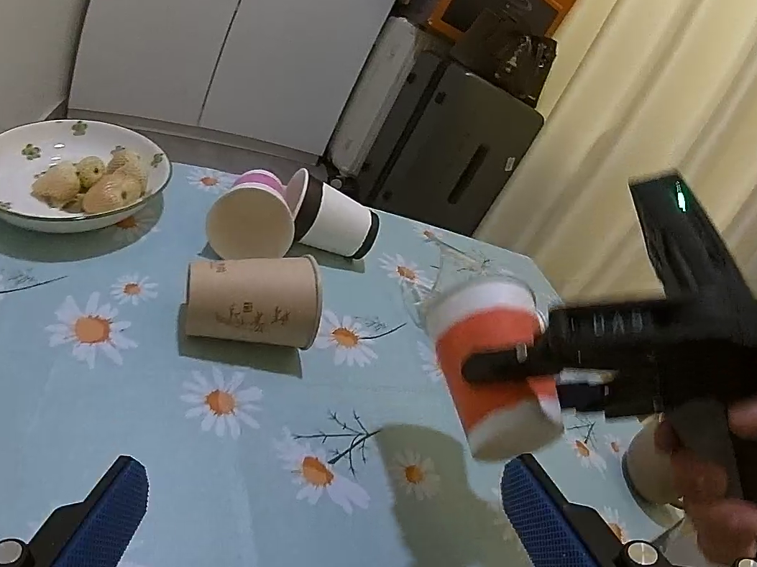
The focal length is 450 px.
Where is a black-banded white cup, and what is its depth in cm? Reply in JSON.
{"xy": [337, 215], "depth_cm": 41.2}
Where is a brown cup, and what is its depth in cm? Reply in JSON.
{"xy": [249, 302], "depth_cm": 28.5}
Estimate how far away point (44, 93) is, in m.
1.007
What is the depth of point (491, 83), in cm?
105.2
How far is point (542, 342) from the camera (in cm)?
18.0
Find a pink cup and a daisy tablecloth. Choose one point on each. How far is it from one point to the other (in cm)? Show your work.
Pink cup: pixel (253, 215), depth ≈ 35.7 cm
Daisy tablecloth: pixel (37, 402), depth ≈ 22.2 cm
Difference in the image plane ≈ 17.9 cm
Depth difference = 35.7 - 22.2 = 13.5 cm
Straight-line distance = √(difference in the image plane² + depth difference²) = √(17.9² + 13.5²) = 22.4 cm
